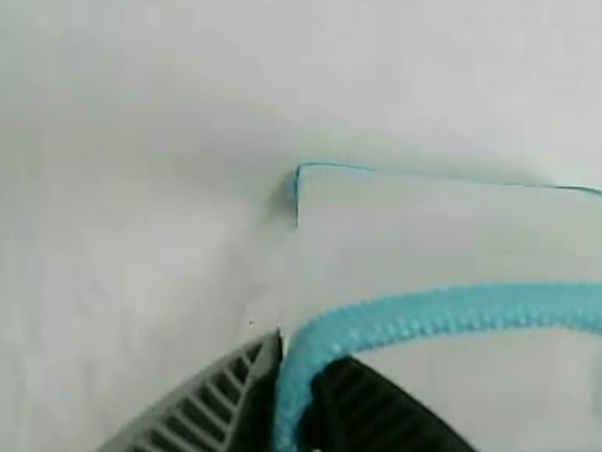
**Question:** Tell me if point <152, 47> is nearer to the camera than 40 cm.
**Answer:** Yes.

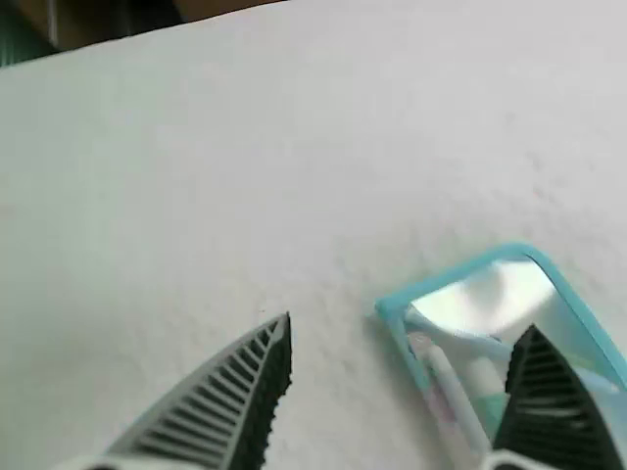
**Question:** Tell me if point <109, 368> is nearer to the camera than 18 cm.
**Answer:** No.

